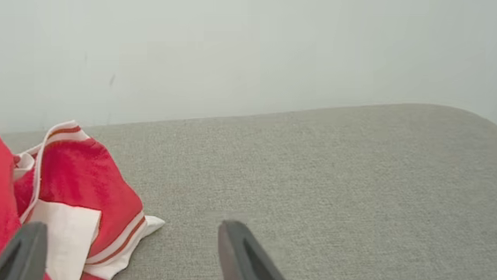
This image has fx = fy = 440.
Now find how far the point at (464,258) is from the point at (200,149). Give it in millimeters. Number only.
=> 224
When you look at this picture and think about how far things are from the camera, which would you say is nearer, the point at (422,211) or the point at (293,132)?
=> point at (422,211)
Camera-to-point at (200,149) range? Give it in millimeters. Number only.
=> 418
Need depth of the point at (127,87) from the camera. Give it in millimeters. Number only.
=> 609
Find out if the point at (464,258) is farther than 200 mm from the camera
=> yep
